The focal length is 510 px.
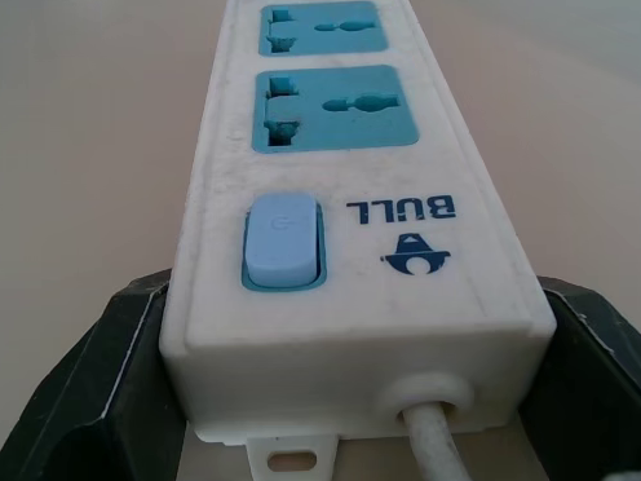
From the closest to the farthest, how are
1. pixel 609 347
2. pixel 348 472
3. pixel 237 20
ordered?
1. pixel 609 347
2. pixel 348 472
3. pixel 237 20

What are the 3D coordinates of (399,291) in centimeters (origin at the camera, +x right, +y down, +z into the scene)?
(1.1, 0.7, 7.1)

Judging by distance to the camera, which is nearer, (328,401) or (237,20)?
(328,401)

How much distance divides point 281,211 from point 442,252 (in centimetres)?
2.5

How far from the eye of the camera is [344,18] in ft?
0.43

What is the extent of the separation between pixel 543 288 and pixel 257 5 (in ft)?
0.35

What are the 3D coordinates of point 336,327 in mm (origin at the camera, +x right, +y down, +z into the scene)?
(2, 12, 68)

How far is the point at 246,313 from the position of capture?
6.9cm

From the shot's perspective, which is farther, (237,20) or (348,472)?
(237,20)

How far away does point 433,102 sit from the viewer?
0.10m

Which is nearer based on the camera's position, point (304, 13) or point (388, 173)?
point (388, 173)

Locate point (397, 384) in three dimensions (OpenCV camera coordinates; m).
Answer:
(0.011, 0.021, 0.074)

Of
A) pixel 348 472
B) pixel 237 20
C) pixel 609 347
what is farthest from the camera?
pixel 237 20

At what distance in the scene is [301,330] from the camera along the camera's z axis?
6.7 cm

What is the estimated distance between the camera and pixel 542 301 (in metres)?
0.07

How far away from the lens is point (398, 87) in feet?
0.35

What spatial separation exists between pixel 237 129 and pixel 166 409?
0.05m

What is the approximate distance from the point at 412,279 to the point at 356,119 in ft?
0.13

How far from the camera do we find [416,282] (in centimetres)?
7.2

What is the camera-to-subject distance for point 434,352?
0.07 m

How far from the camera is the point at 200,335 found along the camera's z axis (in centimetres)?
6.7

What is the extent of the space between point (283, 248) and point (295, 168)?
2.1 centimetres

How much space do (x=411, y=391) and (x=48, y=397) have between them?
0.05m
